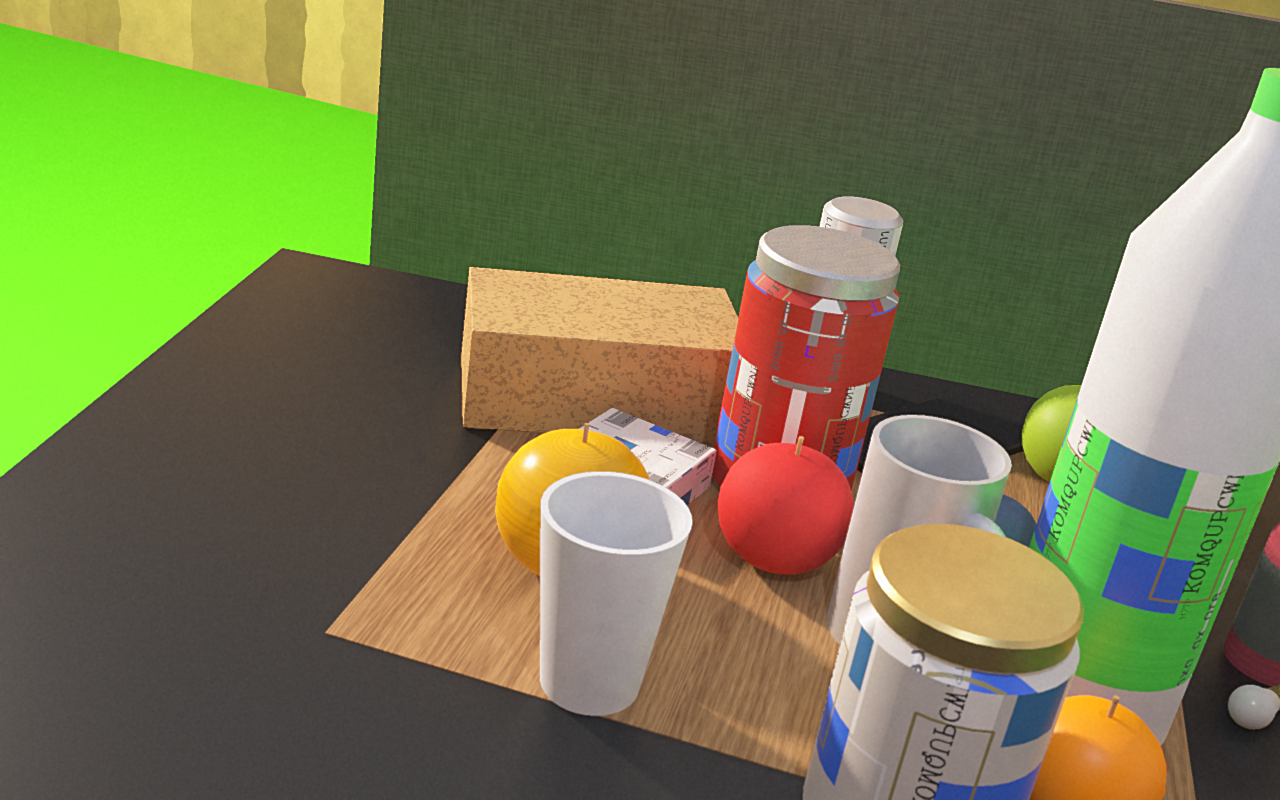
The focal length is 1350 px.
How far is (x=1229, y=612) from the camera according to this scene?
0.77 m

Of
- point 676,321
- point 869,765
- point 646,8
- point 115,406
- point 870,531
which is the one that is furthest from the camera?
point 646,8

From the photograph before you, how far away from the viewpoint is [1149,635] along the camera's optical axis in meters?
0.60

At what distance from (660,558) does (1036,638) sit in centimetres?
15.7

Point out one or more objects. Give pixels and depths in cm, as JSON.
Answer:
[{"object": "bulb", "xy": [1254, 705], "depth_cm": 65.9}, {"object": "cup", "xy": [605, 585], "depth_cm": 56.6}]

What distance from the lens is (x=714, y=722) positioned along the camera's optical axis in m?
0.62

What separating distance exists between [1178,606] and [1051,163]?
64.8 centimetres

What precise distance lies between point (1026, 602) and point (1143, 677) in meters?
0.14

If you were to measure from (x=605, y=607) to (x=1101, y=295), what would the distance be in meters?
0.78

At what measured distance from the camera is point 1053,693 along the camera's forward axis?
0.50 meters

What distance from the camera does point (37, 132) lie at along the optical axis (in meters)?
3.22

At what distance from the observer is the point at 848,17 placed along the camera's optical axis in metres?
1.14

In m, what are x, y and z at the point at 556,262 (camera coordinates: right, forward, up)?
(-0.079, 1.274, 0.130)

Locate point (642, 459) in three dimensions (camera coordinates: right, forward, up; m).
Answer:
(0.001, 0.769, -0.034)

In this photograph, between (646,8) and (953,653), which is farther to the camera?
(646,8)

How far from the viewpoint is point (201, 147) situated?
10.802 feet

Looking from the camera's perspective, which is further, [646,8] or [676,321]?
[646,8]

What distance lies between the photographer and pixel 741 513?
70.4 cm
